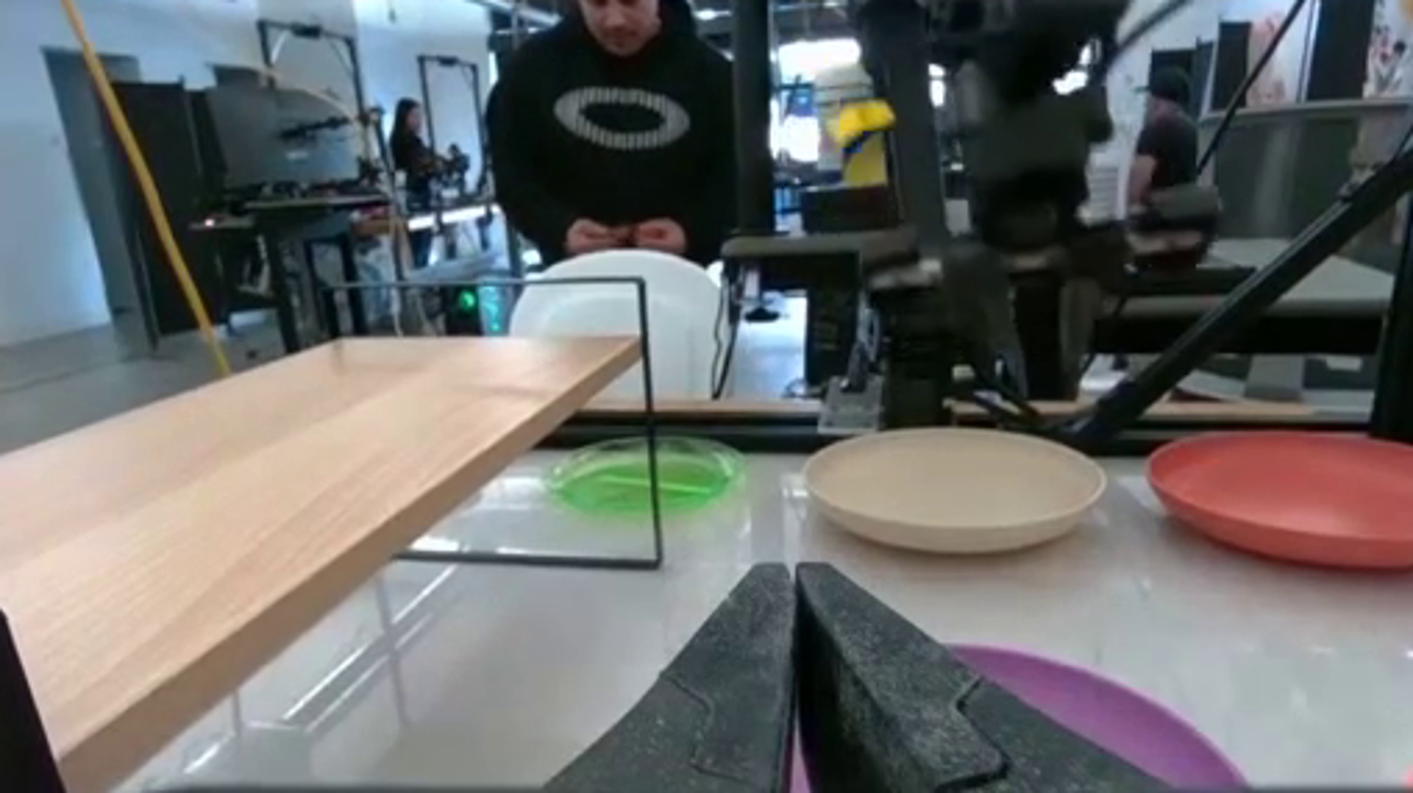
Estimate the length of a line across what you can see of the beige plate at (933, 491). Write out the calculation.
Actual size ≈ 19.4 cm
Edge pixels: (810, 491), (1102, 491)
Size in the image = 1102 − 810 = 292 px
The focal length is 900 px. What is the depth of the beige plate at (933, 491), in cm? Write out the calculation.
Distance = focal length × actual size ÷ size in the image = 900 × 19.4 ÷ 292 = 59.8 cm
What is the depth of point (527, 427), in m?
0.365
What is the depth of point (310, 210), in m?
3.785
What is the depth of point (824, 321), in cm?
116.1
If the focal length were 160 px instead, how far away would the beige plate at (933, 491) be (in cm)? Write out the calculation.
Distance = focal length × actual size ÷ size in the image = 160 × 19.4 ÷ 292 = 10.6 cm
